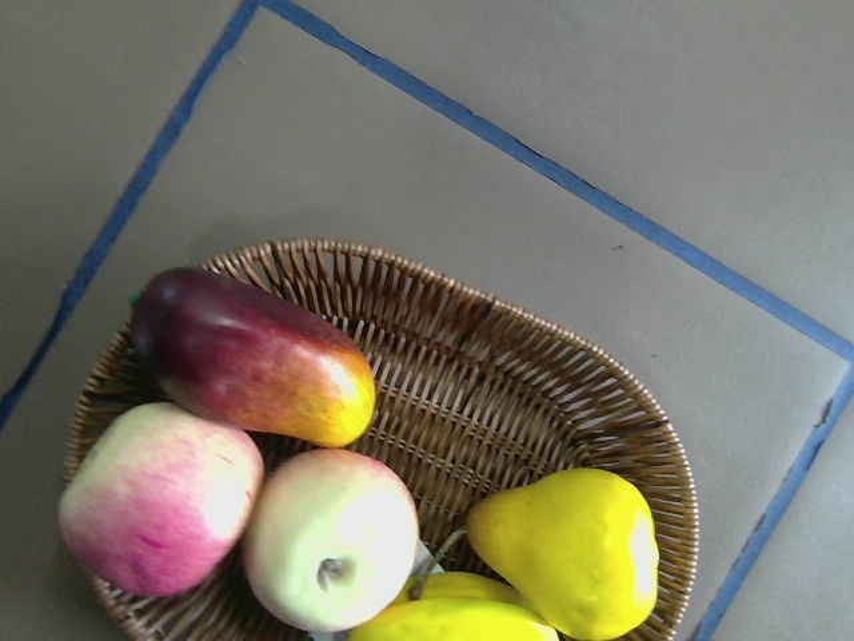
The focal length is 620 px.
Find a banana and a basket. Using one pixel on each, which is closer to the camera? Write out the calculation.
Banana: at (443, 617), depth: about 28.2 cm
Basket: at (497, 399), depth: about 33.6 cm
Comparison: 28.2 < 33.6
Answer: banana
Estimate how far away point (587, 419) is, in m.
0.330
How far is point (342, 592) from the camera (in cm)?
26.3
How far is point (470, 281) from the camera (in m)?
0.343
